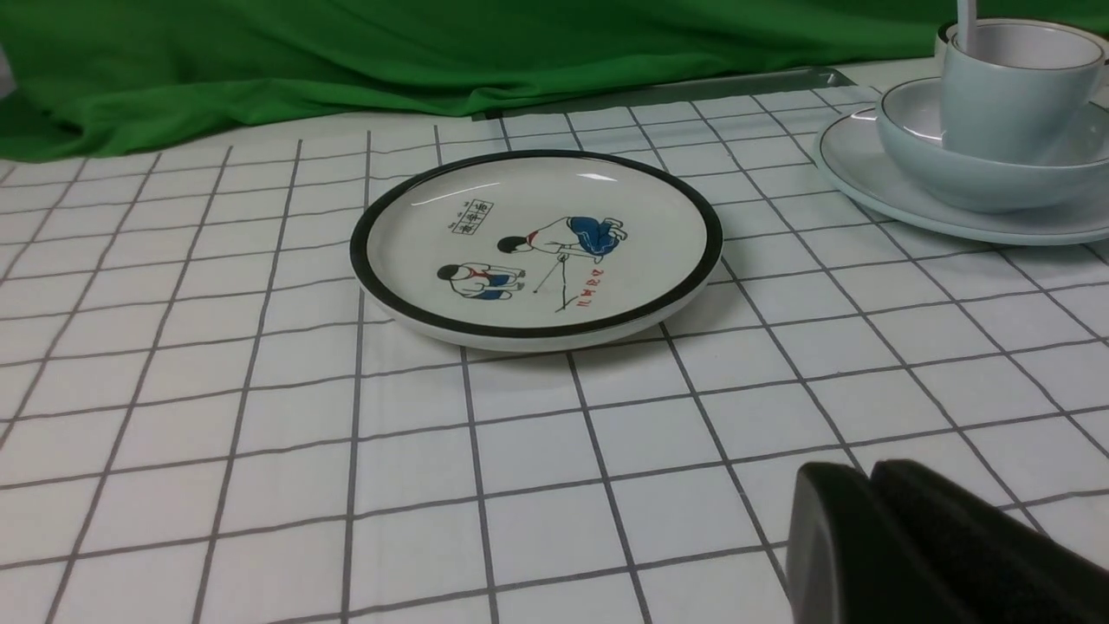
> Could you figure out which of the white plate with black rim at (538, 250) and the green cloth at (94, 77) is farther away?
green cloth
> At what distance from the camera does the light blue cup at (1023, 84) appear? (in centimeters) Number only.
39
